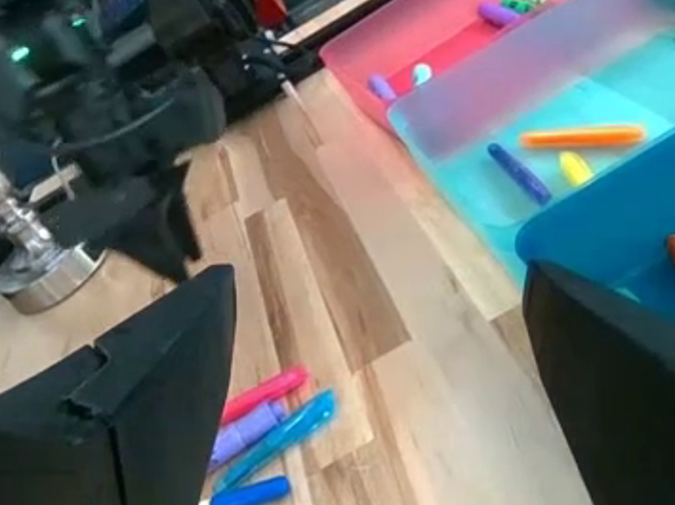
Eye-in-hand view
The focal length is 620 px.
Sharing only one half of the picture, right or left, which half would mostly leave out the purple marker at [523, 178]?
Left
Which half of the photo would a careless crop have to discard to lose the purple marker at [523, 178], right or left?
Right
